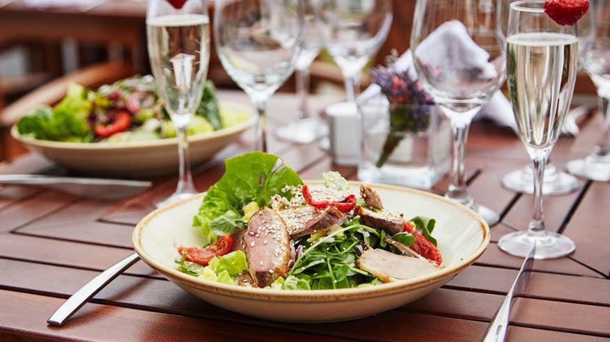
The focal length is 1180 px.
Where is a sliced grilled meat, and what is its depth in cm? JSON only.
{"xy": [267, 247], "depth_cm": 83.0}
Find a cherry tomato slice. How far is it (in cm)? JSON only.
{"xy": [208, 250], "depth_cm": 89.2}
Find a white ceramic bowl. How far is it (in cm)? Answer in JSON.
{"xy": [319, 304], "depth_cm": 77.0}
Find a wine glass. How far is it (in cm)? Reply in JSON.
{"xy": [551, 171], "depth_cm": 114.7}
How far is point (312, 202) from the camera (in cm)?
87.1
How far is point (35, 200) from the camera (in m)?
1.114
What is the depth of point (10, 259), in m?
0.952
